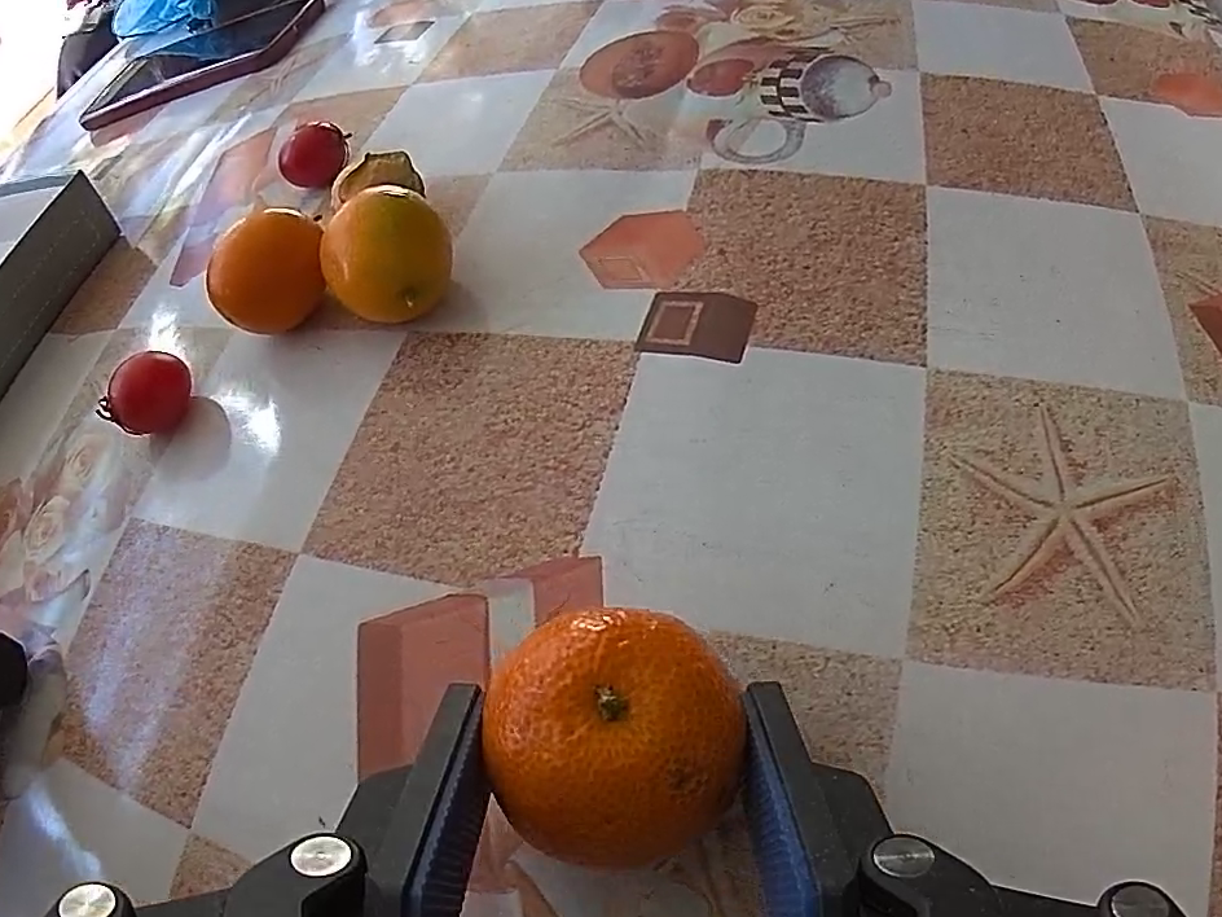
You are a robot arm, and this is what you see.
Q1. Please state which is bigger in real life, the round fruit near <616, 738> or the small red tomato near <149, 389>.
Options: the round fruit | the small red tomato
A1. the round fruit

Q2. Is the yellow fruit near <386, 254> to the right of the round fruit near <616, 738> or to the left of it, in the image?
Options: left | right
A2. left

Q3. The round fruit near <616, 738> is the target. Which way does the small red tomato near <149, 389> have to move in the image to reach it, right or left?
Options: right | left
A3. right

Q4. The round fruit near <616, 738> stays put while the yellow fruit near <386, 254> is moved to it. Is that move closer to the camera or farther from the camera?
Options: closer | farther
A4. closer

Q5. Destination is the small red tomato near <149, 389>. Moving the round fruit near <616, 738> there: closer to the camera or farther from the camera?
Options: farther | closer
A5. farther

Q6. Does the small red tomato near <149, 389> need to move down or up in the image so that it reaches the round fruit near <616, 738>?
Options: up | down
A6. down

